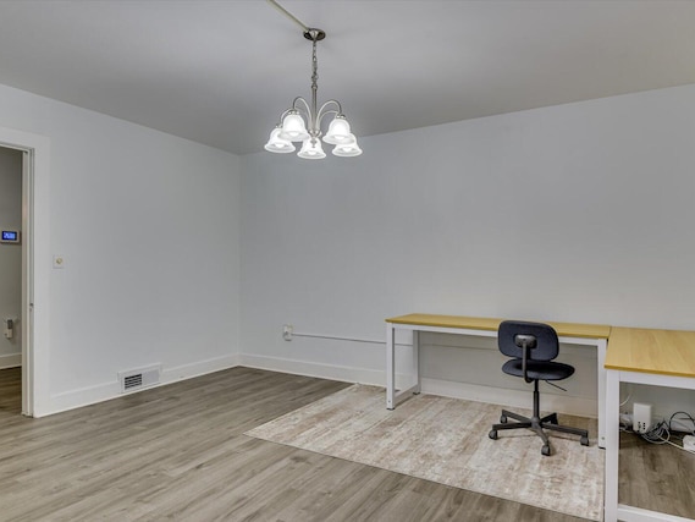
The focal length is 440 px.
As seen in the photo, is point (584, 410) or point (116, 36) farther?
point (584, 410)

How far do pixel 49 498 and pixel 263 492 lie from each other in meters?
1.12

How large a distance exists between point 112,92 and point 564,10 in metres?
3.28

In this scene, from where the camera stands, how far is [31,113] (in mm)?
3669

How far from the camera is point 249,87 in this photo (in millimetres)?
3432

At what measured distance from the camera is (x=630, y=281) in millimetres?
3407

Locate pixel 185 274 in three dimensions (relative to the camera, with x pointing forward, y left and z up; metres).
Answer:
(4.93, 1.78, -0.15)

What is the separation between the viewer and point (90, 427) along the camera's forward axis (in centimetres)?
345

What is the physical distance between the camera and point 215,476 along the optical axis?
262 centimetres

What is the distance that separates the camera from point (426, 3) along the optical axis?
2.30 metres

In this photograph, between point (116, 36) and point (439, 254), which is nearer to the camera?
point (116, 36)

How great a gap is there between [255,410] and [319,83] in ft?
8.90

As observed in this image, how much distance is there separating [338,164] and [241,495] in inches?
132

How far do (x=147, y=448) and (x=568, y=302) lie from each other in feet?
11.1

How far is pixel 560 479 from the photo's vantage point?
249 centimetres

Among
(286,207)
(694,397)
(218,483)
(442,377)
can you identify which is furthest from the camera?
(286,207)

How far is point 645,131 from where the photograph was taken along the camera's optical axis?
3.37 metres

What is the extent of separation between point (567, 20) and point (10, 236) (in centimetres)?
635

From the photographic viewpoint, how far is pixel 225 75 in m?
3.22

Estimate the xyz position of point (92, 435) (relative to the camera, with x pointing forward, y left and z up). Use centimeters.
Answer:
(327, 184, -127)

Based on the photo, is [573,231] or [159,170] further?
[159,170]

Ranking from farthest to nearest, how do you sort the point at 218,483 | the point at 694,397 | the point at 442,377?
the point at 442,377
the point at 694,397
the point at 218,483

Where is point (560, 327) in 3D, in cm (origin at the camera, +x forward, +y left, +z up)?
(333, -163, -51)
